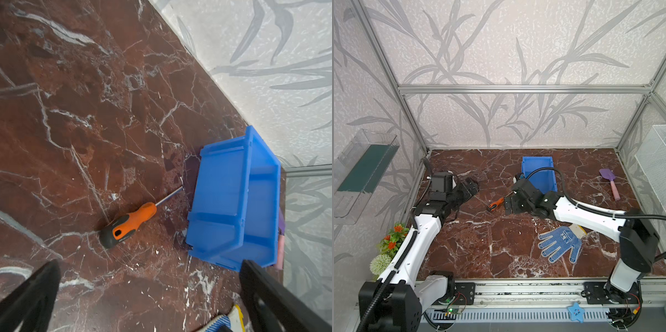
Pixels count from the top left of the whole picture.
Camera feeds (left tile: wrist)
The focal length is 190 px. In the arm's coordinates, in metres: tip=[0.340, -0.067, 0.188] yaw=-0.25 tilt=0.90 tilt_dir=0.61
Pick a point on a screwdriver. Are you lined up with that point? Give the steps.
Screwdriver: at (129, 224)
Spot straight below the gripper: (55, 229)
Error right in the picture ~ 0.088 m
Error up in the picture ~ 0.002 m
Picture right, in the arm's axes = (cos(yaw), sin(yaw)) = (cos(-0.25), sin(-0.25)) = (0.969, -0.247)
Picture up, in the arm's axes = (-sin(yaw), cos(yaw)) = (0.247, 0.969)
Move = error right * picture right + error up * picture up = 0.088 * (0.969, -0.247) + 0.002 * (0.247, 0.969) = (0.086, -0.020) m
Target = tip + move = (0.340, -0.067) + (0.086, -0.020) = (0.426, -0.087) m
Length of the move = sqrt(0.086**2 + (-0.020)**2) = 0.088 m
Lined up (within 0.02 m)? 0.088 >= 0.02, so no
